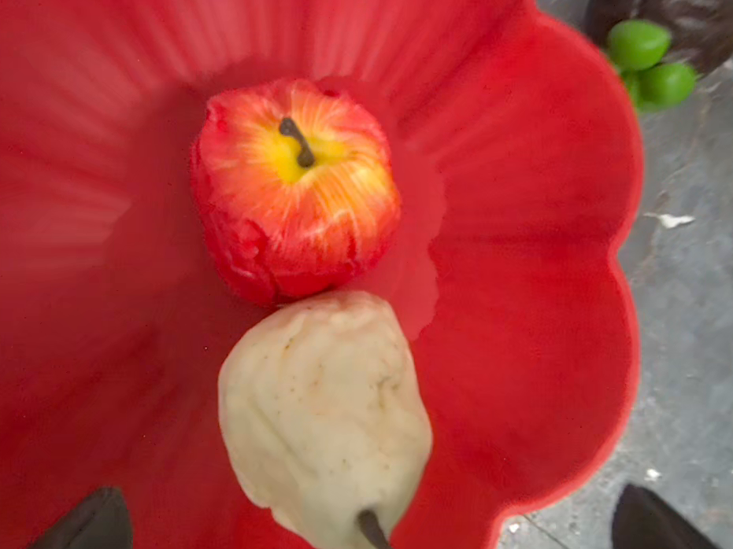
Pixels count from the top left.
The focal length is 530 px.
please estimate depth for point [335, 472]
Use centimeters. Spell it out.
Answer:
thirteen centimetres
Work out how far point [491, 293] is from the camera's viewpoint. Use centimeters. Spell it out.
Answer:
twenty-one centimetres
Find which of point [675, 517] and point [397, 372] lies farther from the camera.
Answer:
point [397, 372]
